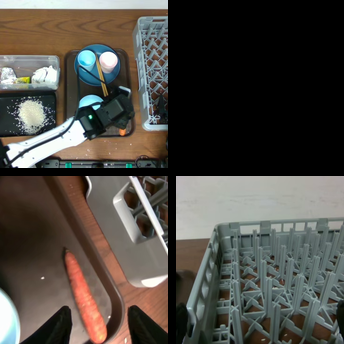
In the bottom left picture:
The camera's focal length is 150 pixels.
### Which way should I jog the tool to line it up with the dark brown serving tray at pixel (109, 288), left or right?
right

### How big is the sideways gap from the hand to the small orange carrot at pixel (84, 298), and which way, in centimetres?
2 to the left

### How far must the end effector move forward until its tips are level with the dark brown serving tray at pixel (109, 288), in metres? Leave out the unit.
0.11

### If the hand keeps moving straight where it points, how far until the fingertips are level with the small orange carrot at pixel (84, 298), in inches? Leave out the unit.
3

